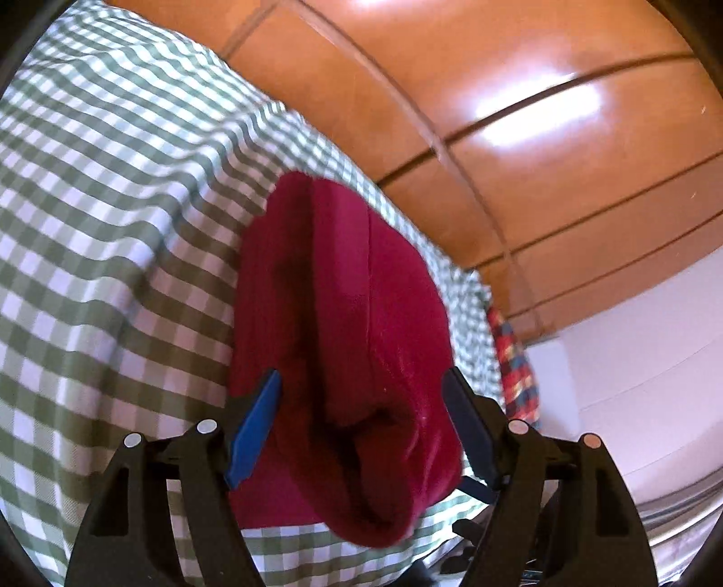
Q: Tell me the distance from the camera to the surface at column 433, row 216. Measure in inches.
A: Maybe 23.1 in.
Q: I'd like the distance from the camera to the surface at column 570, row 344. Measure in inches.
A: That's 41.9 in.
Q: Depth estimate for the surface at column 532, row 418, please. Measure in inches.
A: The depth is 24.6 in.
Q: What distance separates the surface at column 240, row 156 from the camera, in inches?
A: Maybe 9.1 in.
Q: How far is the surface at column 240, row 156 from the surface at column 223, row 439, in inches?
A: They're about 10.2 in apart.
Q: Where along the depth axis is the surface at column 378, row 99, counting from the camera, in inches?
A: Approximately 14.3 in.
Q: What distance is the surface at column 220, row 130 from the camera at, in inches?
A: I'd estimate 8.0 in.
